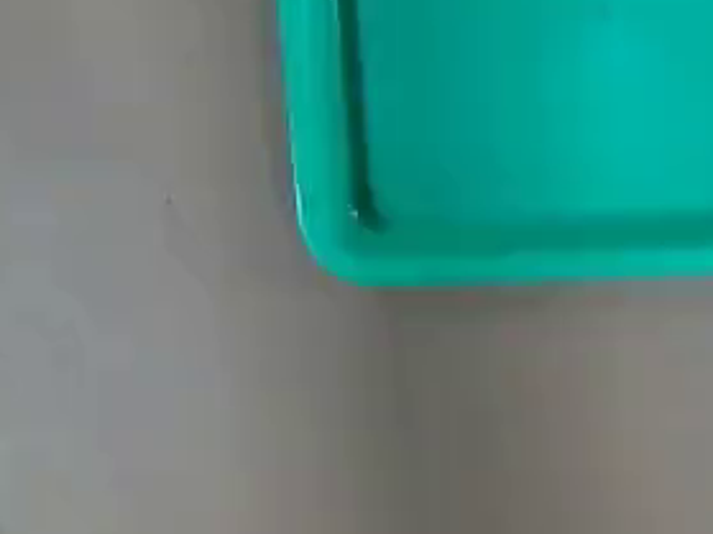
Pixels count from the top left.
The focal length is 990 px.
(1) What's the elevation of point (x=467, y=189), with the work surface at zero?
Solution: About 0.0 centimetres.
